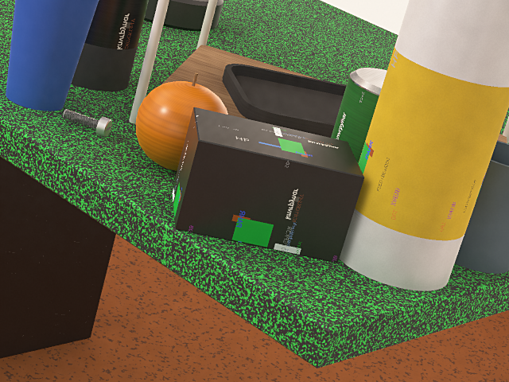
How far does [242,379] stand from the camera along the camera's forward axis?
108.02 inches

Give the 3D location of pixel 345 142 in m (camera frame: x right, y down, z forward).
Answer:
(0.068, -0.036, 0.969)

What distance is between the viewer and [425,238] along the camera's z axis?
35.66 inches

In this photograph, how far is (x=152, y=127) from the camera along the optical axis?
3.239 ft

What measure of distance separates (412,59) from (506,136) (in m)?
0.48

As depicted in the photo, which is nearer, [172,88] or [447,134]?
[447,134]

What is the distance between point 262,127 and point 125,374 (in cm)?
175.3

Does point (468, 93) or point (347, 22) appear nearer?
point (468, 93)

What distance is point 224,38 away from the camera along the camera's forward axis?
1458 millimetres

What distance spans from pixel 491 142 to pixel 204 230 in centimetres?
20.7

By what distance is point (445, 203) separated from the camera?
35.37 inches

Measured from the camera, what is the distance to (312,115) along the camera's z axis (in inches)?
47.55

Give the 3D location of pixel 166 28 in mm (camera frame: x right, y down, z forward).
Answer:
(-96, -178, 1432)

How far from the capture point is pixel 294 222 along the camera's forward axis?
3.001 ft

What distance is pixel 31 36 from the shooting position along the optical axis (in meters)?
1.04

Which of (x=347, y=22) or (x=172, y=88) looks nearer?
(x=172, y=88)

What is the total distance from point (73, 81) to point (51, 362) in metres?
1.53
